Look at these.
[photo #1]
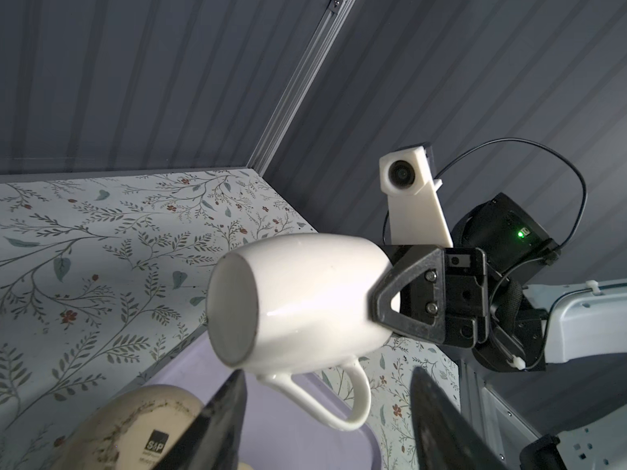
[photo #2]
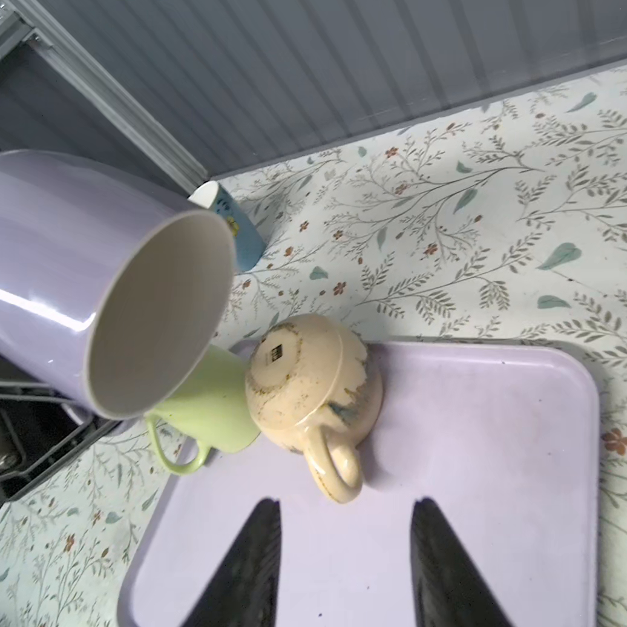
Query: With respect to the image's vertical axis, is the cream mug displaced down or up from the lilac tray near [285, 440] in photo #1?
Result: Up.
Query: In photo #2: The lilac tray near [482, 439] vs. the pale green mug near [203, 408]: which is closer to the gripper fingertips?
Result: The lilac tray.
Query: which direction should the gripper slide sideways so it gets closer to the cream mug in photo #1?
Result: Left.
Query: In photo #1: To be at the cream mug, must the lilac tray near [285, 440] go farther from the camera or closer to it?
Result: Closer.
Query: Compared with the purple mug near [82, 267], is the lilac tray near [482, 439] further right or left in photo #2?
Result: Right.
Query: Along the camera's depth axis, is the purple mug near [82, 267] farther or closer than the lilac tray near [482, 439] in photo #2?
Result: Closer.
